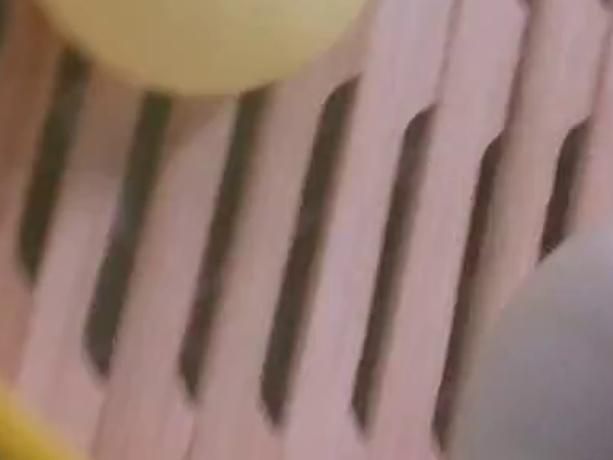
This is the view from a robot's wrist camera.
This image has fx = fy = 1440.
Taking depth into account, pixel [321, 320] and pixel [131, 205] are 34 mm apart.
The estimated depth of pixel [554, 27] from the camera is 242 mm.
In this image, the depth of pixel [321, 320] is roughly 224 mm.
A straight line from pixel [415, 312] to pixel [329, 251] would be 17 mm long.
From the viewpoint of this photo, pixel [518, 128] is 239 mm away.
